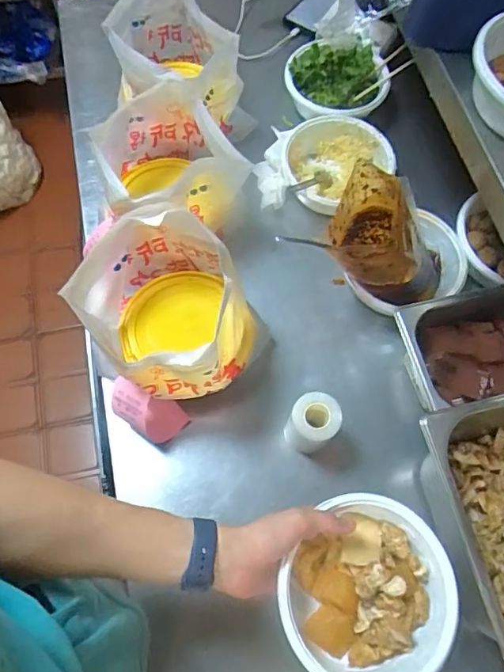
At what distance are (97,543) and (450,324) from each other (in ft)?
1.669

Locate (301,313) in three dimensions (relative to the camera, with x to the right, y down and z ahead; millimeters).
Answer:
(77, -35, 783)

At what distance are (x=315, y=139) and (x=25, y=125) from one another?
62.90 inches

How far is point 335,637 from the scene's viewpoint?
1.593 ft

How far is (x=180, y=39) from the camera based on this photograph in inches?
32.49

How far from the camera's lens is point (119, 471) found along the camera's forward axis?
2.057 feet

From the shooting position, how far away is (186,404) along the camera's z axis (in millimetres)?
711

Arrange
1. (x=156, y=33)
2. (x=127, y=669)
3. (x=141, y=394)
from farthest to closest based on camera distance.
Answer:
(x=156, y=33) > (x=141, y=394) > (x=127, y=669)

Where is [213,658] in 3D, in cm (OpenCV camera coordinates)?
(-4.3, 35.7, 55.6)

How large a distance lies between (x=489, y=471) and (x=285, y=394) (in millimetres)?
269

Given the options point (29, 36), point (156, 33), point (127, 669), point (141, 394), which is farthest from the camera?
point (29, 36)

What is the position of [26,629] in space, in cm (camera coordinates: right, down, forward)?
(-14.1, 18.3, 31.5)

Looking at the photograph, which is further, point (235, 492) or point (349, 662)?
point (235, 492)

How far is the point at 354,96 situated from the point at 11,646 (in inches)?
33.76

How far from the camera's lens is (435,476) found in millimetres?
616

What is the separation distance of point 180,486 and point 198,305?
0.227 metres

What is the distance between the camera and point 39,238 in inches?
70.08

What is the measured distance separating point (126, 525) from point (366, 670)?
10.89 inches

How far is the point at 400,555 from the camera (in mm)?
509

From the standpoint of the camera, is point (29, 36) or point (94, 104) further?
point (29, 36)

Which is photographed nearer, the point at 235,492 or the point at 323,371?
the point at 235,492

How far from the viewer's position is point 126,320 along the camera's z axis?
25.96 inches

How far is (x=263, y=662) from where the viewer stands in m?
0.555
